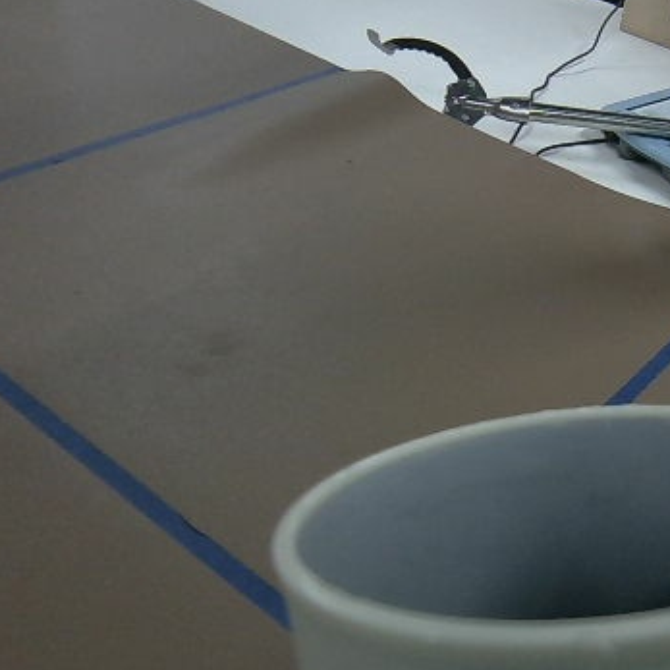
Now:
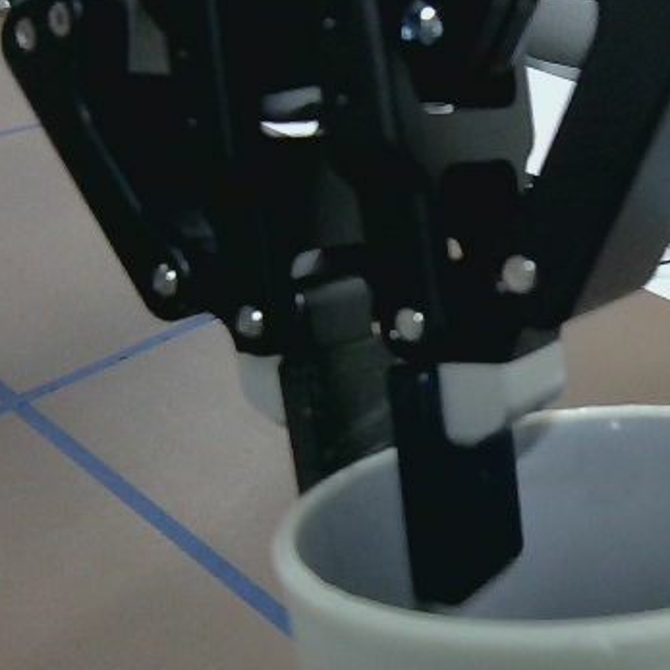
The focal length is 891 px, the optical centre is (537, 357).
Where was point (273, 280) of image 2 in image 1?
out of view
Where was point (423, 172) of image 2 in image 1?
out of view
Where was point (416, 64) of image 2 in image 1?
out of view
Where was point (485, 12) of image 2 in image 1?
moved
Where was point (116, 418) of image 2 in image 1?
out of view
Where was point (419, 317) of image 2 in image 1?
out of view
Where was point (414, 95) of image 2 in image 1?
out of view
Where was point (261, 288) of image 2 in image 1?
moved
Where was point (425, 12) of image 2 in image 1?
out of view
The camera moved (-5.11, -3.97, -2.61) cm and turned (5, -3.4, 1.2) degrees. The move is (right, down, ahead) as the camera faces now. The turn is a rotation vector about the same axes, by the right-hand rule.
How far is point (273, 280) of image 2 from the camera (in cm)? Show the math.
Match in image 1: out of view, so can't triangulate
Depth ≈ 14.8 cm
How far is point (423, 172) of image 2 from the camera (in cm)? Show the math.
Match in image 1: out of view, so can't triangulate
Depth ≈ 12.3 cm
